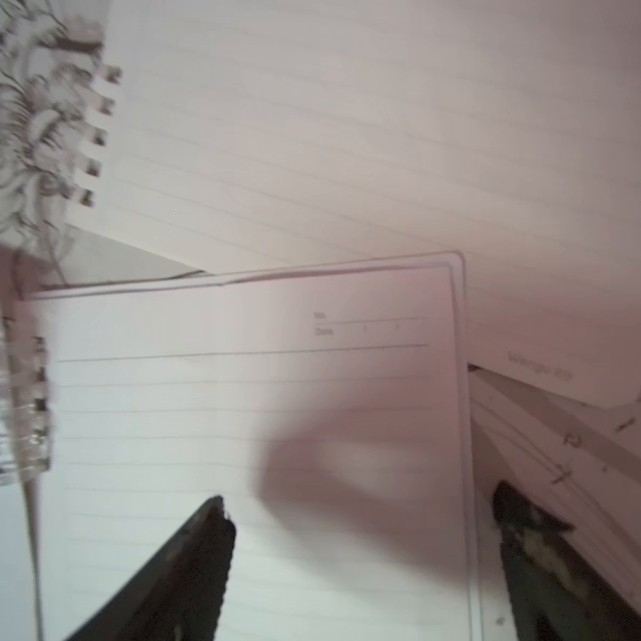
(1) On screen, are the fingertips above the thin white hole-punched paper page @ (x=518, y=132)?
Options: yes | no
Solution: no
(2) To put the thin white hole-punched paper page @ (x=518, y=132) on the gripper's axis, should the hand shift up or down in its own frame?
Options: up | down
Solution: up
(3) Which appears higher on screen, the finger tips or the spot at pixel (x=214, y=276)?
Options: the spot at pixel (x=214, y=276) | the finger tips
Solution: the spot at pixel (x=214, y=276)
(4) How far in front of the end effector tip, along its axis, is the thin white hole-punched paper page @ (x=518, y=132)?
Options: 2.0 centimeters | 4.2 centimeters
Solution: 4.2 centimeters
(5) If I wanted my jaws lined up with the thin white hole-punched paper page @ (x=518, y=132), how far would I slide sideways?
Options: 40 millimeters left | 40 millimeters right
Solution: 40 millimeters right
